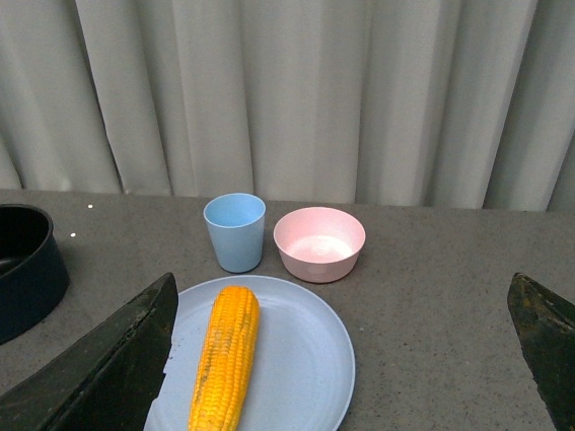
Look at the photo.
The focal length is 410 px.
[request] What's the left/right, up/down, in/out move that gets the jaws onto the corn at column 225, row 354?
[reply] 7.8 centimetres to the left, 24.1 centimetres down, 16.7 centimetres forward
